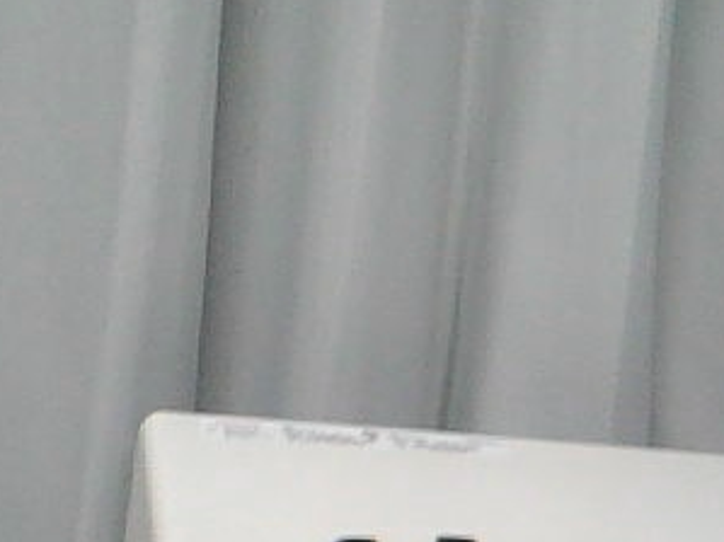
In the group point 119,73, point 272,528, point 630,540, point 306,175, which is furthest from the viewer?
point 306,175

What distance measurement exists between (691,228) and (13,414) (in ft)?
1.37

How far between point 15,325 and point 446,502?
266mm

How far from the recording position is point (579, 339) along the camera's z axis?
2.325 ft

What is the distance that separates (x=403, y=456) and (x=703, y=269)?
0.29m

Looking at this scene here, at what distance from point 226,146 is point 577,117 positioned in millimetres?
201

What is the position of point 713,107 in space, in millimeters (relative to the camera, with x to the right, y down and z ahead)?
(217, -101, 733)

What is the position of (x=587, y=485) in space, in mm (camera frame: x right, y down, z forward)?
(105, 100, 554)

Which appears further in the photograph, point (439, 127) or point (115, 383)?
point (439, 127)

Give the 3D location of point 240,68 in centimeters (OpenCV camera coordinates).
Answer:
(-6.6, -11.1, 65.8)

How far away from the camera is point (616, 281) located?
704 mm

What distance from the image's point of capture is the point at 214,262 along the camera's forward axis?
673 millimetres

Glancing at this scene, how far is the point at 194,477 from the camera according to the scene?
1.605 ft

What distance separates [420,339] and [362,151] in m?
0.12

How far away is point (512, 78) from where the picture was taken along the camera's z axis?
0.69 m

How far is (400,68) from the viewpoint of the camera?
0.66 m

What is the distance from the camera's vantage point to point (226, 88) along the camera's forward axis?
2.154 feet

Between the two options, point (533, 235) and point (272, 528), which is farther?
point (533, 235)

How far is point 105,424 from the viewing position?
64.5 cm

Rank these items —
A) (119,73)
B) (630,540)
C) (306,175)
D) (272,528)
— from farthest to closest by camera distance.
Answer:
(306,175)
(119,73)
(630,540)
(272,528)

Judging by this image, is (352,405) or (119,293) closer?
(119,293)

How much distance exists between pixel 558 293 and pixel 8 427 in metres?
0.32

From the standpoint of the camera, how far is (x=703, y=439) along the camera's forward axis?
76.9 cm
